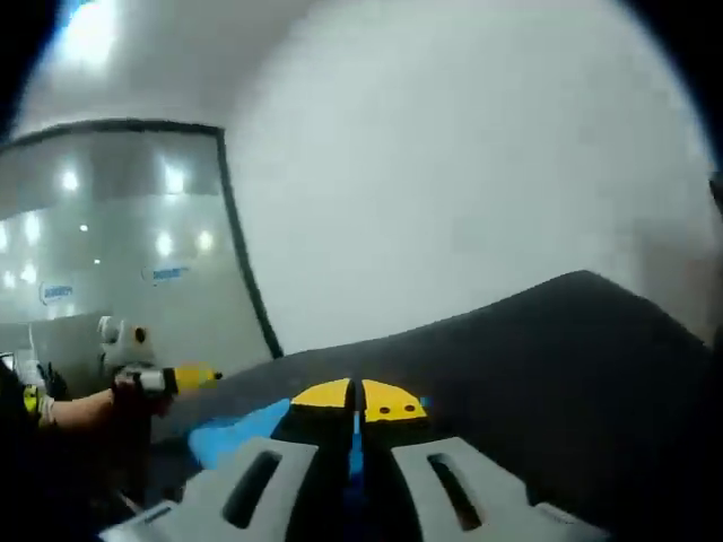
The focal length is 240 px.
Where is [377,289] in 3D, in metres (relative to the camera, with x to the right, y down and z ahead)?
(0.057, 0.061, 0.732)

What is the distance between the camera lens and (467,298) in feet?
1.868

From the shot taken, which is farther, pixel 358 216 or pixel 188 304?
pixel 188 304

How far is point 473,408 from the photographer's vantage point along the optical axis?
0.525 ft

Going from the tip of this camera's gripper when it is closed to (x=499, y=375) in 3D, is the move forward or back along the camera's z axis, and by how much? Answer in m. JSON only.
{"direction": "forward", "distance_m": 0.063}

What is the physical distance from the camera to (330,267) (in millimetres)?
836

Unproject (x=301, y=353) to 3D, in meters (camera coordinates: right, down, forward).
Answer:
(-0.245, 0.355, 0.945)

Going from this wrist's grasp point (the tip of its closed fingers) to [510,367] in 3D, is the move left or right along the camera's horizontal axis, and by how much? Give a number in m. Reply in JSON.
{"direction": "right", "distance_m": 0.143}

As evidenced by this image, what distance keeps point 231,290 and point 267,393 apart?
2.642ft

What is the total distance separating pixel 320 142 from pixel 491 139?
1.911 ft

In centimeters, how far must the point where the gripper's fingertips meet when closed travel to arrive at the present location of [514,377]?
14.8

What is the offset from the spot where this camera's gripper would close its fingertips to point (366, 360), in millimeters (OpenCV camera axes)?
(5, 139, 358)

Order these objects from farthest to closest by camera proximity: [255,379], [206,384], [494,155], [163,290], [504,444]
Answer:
[163,290] > [255,379] > [494,155] > [206,384] > [504,444]

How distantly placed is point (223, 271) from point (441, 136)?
3.710ft

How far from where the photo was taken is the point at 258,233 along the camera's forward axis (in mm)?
1099

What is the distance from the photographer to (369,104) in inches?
24.86

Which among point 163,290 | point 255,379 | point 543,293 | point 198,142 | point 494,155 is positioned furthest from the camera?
point 198,142

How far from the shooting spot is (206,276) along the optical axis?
1.010 metres

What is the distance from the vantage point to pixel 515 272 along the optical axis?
0.483 meters

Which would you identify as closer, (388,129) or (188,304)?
(388,129)

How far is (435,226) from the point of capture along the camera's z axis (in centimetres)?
59.1

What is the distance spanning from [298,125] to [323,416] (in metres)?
1.017

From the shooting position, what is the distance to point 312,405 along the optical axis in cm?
7.9

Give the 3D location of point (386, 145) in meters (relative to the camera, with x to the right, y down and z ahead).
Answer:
(0.081, -0.363, 0.627)

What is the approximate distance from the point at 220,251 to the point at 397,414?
1.286 meters

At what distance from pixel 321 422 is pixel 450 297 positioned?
587 millimetres

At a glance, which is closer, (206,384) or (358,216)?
(206,384)
